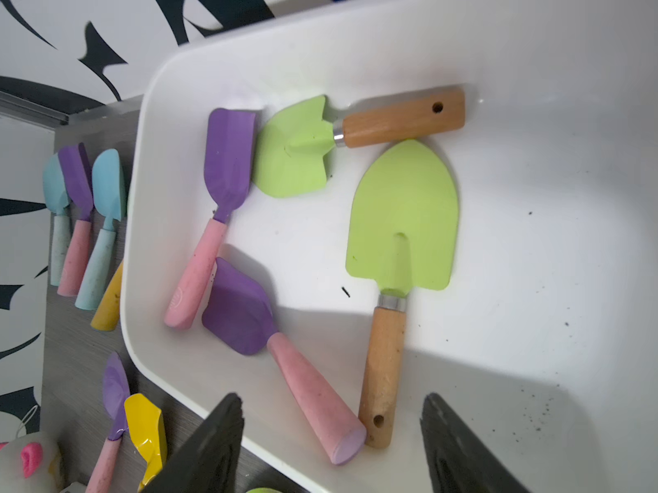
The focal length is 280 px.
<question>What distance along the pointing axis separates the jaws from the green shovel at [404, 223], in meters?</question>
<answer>0.119</answer>
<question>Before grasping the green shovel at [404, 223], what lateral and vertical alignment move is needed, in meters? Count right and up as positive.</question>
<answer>[0.046, 0.016]</answer>
